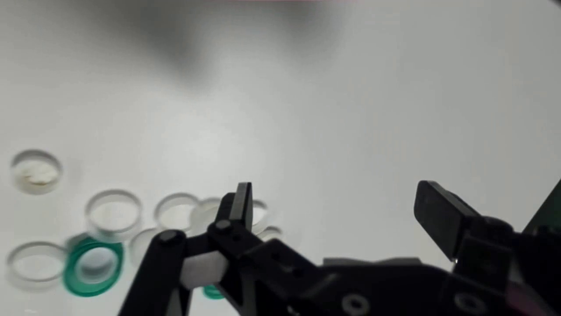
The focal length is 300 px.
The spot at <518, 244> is 181 mm above the tabletop.
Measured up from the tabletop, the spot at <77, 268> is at 17 mm.
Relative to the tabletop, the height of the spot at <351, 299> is 188 mm.
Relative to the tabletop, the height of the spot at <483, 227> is 171 mm.
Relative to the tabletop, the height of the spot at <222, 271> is 147 mm.
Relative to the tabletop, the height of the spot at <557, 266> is 192 mm.
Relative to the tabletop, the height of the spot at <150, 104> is 0 mm.
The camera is 227 mm above the tabletop.
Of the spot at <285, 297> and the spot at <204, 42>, the spot at <204, 42> is lower.
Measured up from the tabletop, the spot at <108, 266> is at 16 mm.
